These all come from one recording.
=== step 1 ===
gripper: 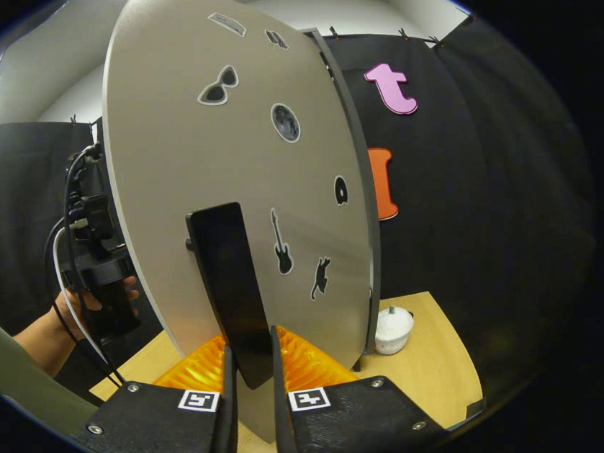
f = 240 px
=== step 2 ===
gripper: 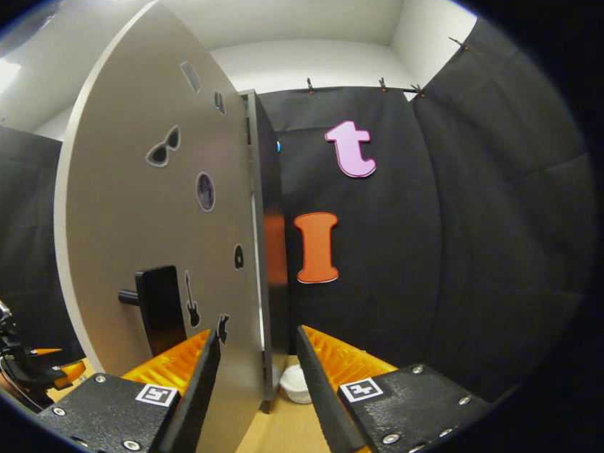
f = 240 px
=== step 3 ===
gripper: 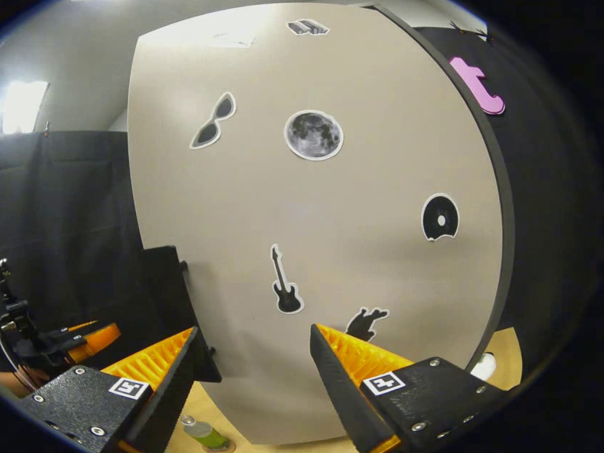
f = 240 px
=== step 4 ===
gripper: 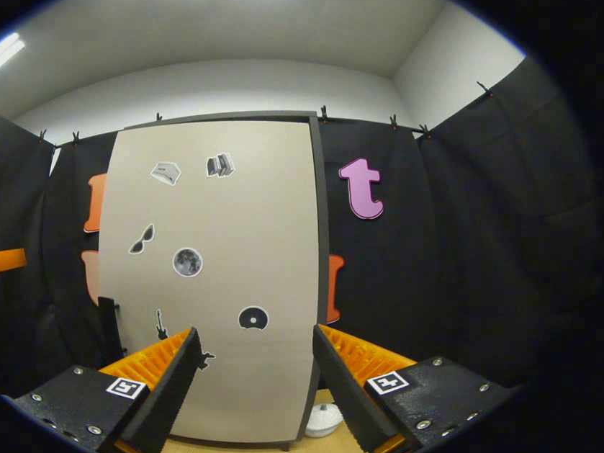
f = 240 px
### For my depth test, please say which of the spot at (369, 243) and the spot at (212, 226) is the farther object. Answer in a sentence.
I think the spot at (369, 243).

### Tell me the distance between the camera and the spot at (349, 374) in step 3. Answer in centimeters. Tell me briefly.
Roughly 9cm from the viewpoint.

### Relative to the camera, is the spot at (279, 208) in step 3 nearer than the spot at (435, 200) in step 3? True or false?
False

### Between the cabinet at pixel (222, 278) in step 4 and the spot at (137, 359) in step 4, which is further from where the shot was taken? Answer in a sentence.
The cabinet at pixel (222, 278) in step 4 is more distant.

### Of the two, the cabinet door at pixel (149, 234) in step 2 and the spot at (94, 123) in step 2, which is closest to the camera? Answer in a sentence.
That's the spot at (94, 123) in step 2.

